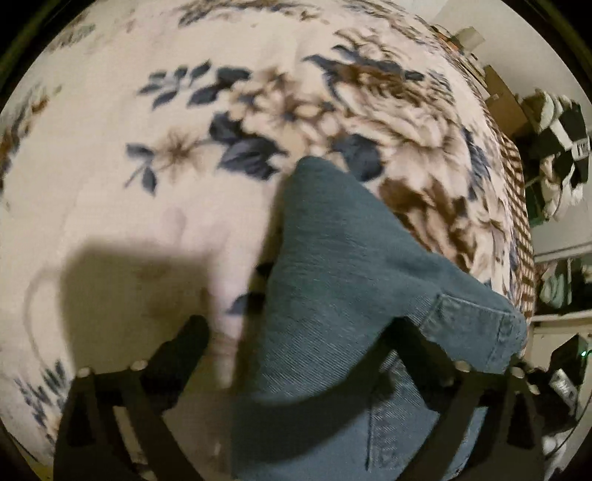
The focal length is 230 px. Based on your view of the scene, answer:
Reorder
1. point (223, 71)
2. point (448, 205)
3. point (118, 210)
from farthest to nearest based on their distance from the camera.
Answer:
point (448, 205), point (223, 71), point (118, 210)

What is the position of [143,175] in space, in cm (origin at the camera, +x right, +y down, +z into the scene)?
(-8.6, -4.2, 9.9)

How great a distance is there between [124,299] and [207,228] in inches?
2.32

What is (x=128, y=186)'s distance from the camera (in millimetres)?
96

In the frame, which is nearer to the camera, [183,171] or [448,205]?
[183,171]

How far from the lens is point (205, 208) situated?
0.109m

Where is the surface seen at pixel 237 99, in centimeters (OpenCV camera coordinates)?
(-4.1, -10.3, 12.5)

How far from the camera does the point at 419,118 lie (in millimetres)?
183

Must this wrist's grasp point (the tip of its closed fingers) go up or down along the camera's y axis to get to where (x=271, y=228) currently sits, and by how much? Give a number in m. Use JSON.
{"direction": "up", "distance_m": 0.047}

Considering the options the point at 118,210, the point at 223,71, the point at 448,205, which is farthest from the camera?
the point at 448,205

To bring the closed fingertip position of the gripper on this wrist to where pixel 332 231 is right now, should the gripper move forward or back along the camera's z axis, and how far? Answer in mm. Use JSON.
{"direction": "back", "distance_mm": 26}

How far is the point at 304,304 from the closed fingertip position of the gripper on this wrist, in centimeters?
3.8

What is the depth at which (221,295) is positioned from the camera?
0.105 m

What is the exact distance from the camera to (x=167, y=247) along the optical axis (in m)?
0.100

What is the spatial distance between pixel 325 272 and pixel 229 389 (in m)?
0.080

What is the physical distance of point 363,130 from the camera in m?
0.153

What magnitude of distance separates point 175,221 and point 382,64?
292mm

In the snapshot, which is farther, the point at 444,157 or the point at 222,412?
the point at 444,157

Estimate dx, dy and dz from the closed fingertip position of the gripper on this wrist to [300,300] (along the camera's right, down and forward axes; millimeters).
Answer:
(1, -14, -35)

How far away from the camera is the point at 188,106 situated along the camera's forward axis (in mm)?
113

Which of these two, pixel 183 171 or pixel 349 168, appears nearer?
pixel 183 171

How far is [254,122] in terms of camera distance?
4.94 inches

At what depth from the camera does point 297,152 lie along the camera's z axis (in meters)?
0.131

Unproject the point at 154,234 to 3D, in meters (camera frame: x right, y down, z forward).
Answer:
(-0.073, -0.009, 0.098)

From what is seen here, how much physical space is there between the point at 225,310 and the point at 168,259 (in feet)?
0.125

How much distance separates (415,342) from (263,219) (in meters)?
0.095

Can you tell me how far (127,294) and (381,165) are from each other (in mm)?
181
